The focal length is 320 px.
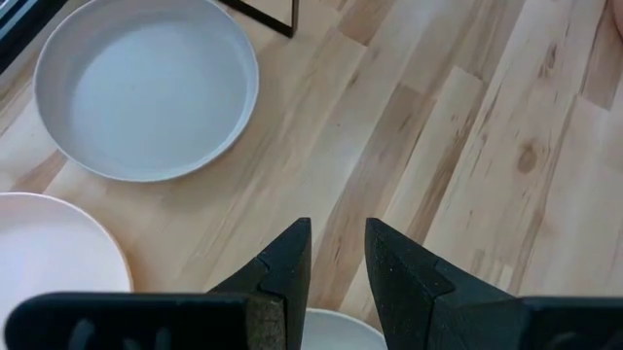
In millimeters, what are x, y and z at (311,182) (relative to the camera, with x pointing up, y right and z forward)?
(-4, -2, 290)

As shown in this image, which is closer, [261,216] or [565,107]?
[261,216]

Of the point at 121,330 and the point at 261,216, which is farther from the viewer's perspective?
the point at 261,216

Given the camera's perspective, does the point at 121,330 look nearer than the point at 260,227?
Yes

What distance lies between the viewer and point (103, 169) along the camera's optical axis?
262 mm

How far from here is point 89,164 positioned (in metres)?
0.258

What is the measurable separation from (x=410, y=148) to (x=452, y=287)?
0.261 metres

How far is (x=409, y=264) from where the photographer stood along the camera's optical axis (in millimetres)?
71

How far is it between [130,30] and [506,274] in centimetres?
42.4

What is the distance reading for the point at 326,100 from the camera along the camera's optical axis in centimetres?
30.9

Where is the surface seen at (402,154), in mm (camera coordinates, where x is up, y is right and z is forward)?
(23, 86, 306)

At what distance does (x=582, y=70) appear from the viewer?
350 mm

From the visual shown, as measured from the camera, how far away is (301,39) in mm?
321

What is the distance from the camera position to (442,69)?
0.331 m

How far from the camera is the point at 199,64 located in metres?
0.301

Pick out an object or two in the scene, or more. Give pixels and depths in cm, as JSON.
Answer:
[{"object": "pale pink plate", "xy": [44, 258], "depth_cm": 25.2}]

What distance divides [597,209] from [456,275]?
358 millimetres

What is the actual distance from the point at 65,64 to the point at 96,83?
0.027m
